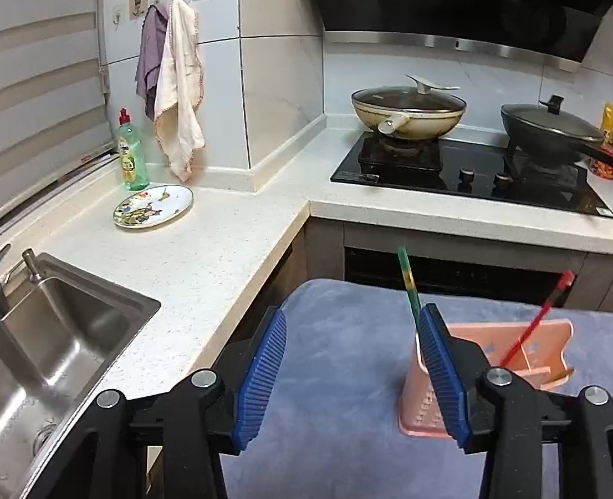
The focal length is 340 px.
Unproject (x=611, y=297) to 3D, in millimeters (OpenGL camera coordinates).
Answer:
(795, -151, -630)

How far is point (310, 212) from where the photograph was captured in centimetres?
76.6

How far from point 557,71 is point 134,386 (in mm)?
1402

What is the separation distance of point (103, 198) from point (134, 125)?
0.22m

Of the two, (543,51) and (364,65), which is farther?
(364,65)

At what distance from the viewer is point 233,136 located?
2.421 feet

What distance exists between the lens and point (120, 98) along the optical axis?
78.1 centimetres

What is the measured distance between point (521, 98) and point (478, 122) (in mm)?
191

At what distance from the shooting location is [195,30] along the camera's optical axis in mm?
606

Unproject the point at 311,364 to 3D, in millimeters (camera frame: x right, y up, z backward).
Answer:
(5, -163, -467)

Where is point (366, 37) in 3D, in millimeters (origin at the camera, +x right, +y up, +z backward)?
(180, 699, -961)

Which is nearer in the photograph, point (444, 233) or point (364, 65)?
point (444, 233)

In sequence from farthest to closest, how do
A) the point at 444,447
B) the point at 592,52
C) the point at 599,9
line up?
1. the point at 592,52
2. the point at 599,9
3. the point at 444,447

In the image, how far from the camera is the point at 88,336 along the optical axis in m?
0.61

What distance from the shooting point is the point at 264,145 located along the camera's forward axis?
81.7 cm

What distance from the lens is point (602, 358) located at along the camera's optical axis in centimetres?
38.2

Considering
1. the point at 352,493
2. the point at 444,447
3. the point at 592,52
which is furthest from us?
the point at 592,52

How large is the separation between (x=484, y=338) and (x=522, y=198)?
0.54 m

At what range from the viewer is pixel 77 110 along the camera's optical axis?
71.4cm

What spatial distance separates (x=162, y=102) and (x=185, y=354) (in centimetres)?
54.2

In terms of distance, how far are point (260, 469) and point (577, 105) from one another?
1.37 m

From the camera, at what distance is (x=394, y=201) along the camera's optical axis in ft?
2.39
